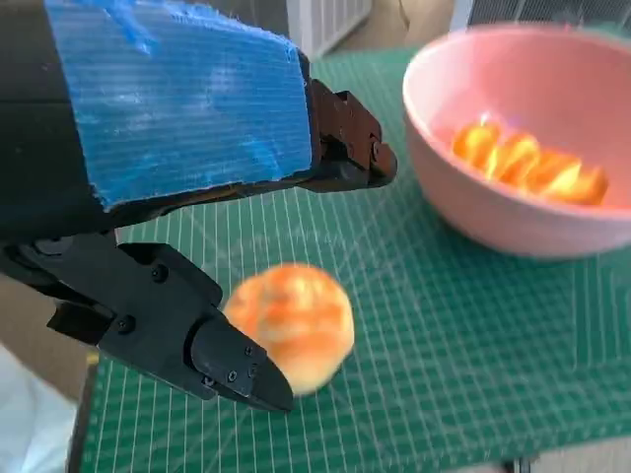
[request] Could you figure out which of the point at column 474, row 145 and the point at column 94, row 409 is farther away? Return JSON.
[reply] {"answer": "point at column 474, row 145"}
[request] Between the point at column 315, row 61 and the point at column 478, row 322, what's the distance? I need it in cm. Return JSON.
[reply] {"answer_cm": 33.8}
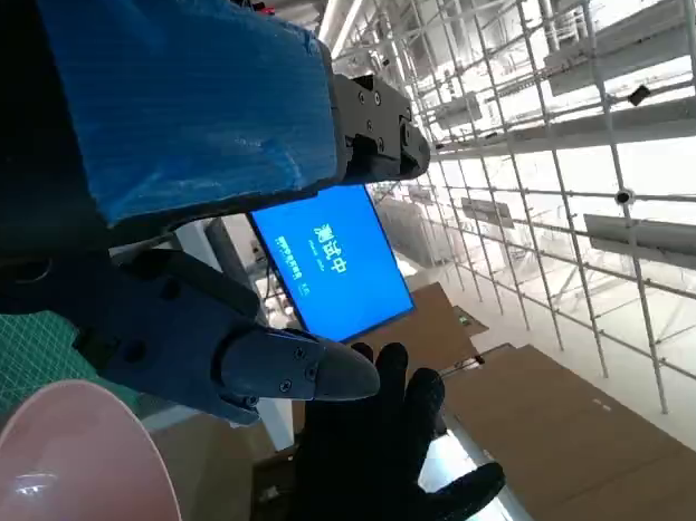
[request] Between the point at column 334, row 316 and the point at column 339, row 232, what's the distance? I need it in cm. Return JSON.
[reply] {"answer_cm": 24.4}
